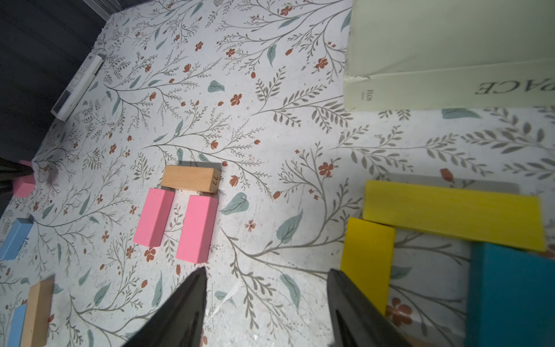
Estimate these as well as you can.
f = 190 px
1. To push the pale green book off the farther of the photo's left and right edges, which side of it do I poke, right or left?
right
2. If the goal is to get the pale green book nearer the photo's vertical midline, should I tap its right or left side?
right
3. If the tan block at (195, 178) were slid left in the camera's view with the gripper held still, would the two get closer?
no
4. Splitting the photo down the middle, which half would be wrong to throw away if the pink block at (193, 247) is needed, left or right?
left
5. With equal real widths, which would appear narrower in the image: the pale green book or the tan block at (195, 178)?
the tan block
